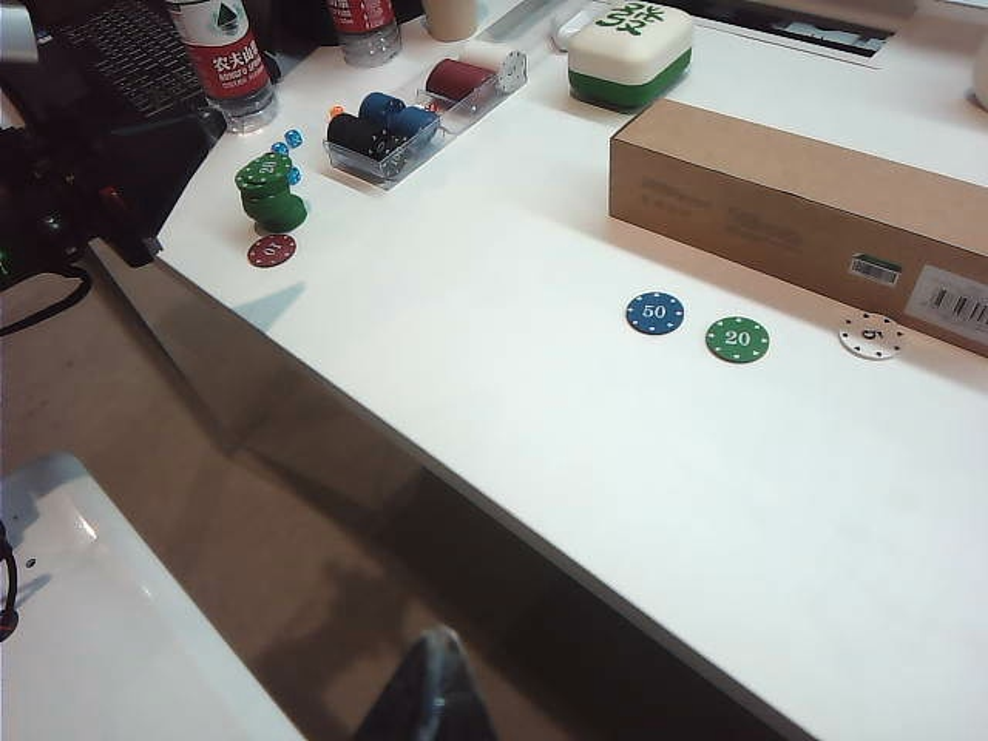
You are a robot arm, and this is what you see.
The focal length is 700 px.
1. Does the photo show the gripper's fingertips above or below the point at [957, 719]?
Above.
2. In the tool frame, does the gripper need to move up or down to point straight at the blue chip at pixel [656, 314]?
Down.
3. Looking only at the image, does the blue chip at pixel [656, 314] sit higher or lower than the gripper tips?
Higher.
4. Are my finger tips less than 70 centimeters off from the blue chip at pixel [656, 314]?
Yes.
